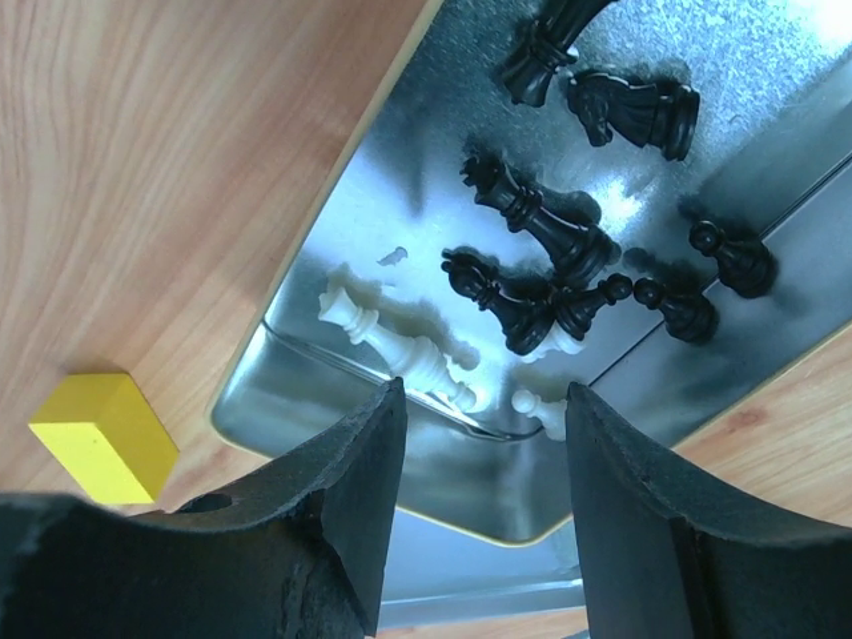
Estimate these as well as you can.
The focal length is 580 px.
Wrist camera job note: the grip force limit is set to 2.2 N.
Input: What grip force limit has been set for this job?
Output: The grip force limit is set to 2.2 N.
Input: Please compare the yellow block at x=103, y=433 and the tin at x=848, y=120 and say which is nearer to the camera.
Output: The tin
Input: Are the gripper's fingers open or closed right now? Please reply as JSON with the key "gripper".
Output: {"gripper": "open"}
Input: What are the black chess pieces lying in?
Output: A metal tin
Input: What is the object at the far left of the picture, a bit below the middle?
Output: It is a yellow block.
